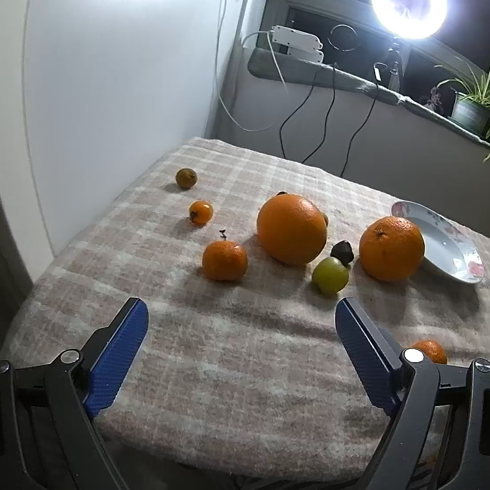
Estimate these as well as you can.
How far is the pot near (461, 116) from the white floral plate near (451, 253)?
0.630 metres
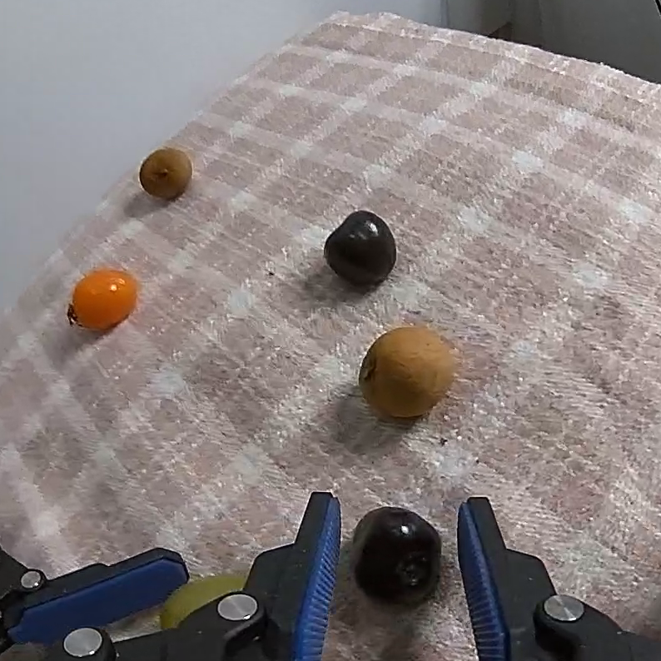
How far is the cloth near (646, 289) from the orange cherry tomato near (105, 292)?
0.205 metres
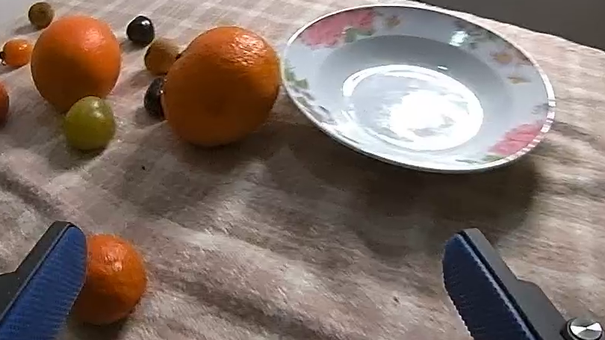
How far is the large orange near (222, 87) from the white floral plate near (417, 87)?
0.143 metres
